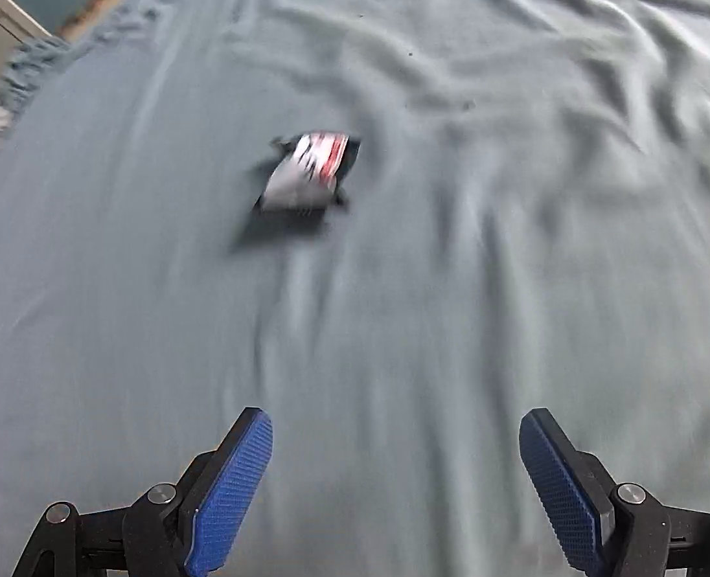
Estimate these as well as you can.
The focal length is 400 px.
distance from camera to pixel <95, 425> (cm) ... 28.4
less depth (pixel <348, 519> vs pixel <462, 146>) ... pixel <348, 519>
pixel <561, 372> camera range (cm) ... 18.6
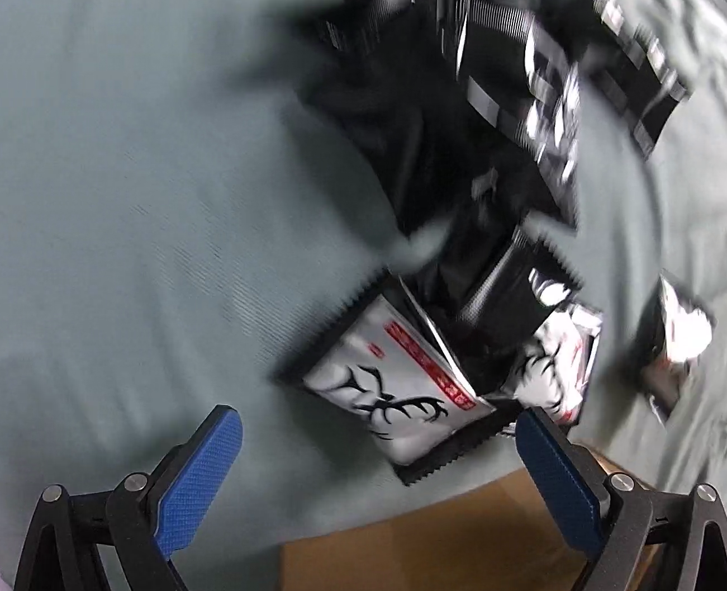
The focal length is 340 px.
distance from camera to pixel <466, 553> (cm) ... 11.0
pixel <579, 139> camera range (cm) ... 12.9
